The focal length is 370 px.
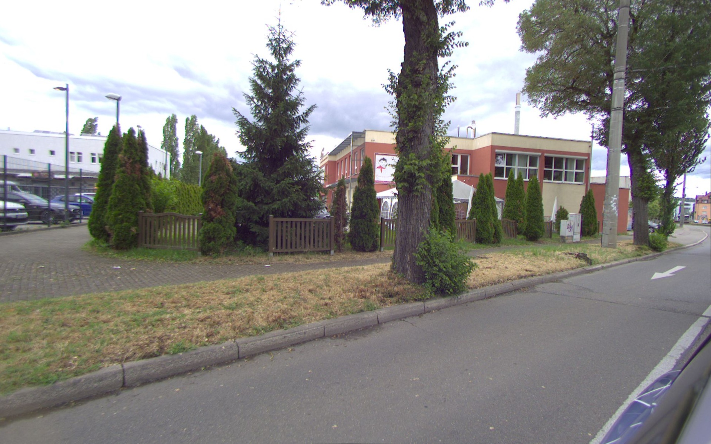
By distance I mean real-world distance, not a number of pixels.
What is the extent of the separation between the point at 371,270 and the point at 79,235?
1195cm

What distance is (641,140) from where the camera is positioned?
17.4 meters

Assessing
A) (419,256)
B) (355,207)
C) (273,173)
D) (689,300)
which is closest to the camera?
(419,256)

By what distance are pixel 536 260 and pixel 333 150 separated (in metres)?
27.6

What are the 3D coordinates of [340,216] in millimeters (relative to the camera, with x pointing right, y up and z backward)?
(-329, 38, -11667)

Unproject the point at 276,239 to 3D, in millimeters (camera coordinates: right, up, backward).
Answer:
(-2094, -578, -10308)

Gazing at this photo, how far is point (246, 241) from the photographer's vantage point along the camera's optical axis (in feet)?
37.4

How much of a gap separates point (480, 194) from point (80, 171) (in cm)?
1854

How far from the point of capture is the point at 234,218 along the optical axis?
11.2m

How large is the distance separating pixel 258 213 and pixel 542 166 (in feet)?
78.7

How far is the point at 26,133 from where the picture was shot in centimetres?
5507

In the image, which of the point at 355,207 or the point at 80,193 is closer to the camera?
the point at 355,207

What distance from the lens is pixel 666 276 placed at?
10026 mm

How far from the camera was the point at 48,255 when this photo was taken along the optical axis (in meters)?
9.03

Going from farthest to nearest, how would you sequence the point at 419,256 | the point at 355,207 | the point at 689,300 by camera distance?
1. the point at 355,207
2. the point at 689,300
3. the point at 419,256

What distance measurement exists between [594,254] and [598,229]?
14925mm

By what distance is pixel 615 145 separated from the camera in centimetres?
1584

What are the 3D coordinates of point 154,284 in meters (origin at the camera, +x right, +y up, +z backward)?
(-3.44, -1.13, -6.46)

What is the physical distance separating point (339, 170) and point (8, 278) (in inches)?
1301

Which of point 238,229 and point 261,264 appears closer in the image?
point 261,264

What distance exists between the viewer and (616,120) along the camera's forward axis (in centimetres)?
1584

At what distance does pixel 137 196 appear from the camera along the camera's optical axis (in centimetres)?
1015

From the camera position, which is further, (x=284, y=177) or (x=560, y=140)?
(x=560, y=140)
